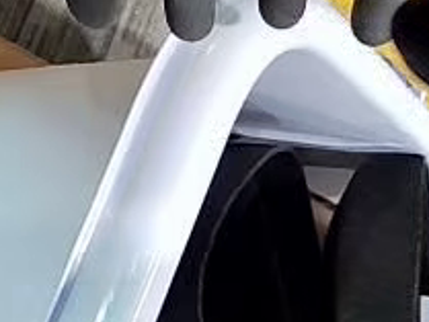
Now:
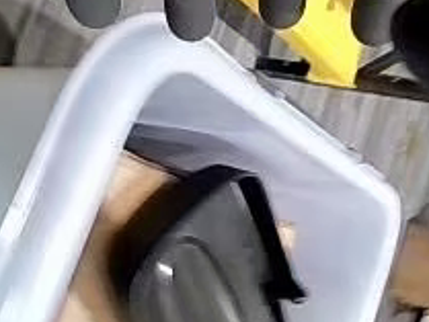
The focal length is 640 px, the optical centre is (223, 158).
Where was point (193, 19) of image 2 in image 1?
on the gripper
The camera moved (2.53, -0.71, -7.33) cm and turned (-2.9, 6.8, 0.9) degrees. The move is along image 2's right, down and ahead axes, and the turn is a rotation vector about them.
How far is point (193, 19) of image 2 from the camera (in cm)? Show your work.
In image 1: it moves with the camera, so can't triangulate
Depth ≈ 18.0 cm
